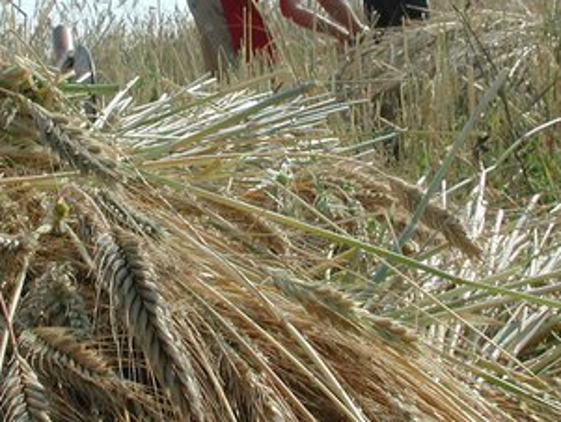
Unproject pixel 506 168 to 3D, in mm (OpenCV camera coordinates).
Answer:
(620, -116, 2944)

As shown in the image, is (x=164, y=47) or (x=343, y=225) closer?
(x=343, y=225)

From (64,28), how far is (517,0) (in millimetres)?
4038

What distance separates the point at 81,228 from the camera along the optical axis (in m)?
1.36

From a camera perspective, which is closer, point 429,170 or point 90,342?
point 90,342

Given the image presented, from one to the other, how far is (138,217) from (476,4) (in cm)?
446

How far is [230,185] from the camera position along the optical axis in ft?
5.81

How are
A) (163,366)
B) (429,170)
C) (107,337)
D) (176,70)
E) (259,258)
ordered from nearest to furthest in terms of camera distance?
(163,366), (107,337), (259,258), (429,170), (176,70)

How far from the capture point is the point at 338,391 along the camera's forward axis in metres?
1.14

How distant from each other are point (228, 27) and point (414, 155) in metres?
2.76

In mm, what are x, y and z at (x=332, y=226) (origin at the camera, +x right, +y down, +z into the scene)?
(91, 27, 1874)

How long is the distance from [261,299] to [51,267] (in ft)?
0.90

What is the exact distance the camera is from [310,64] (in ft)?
13.6

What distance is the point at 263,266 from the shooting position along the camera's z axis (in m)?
1.37

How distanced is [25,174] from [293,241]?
433mm

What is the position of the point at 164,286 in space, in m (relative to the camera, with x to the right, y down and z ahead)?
(-0.13, 0.09, 1.22)

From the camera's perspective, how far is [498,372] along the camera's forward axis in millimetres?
1567

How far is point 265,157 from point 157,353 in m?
0.84

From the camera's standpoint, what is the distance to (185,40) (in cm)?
657

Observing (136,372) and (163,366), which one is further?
(136,372)

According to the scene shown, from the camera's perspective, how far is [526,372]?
58.1 inches

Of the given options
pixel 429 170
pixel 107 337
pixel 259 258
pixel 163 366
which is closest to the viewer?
pixel 163 366

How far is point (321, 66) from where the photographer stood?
425 centimetres
